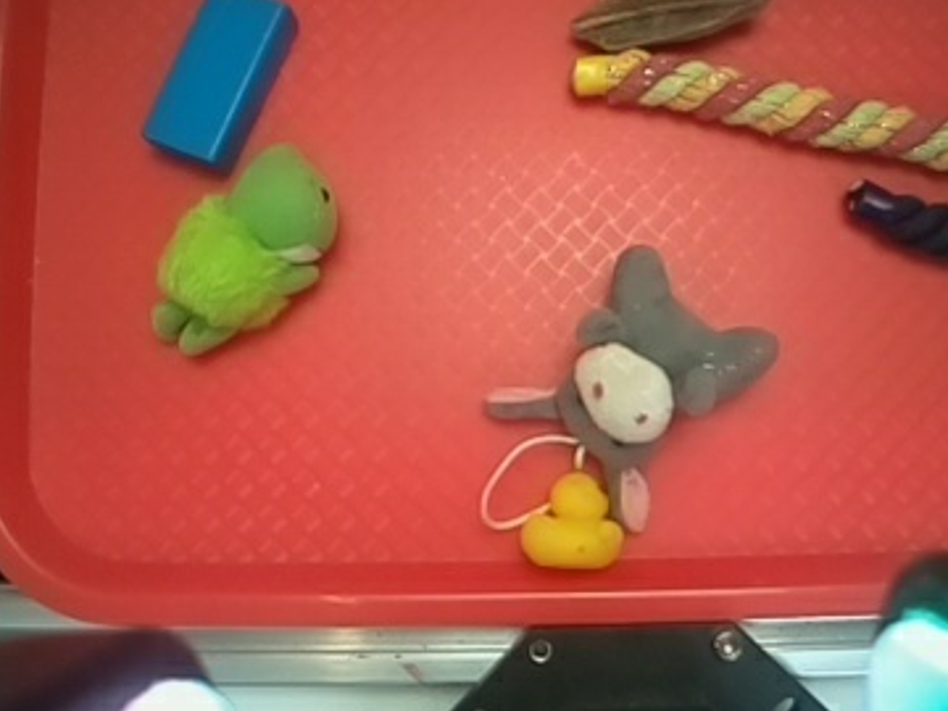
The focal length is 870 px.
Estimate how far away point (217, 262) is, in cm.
27.3
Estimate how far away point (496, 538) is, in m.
0.293
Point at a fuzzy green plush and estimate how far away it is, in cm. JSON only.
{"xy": [243, 254], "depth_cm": 27.4}
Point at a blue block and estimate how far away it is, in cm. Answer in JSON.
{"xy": [243, 35], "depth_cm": 29.1}
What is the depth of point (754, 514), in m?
0.297
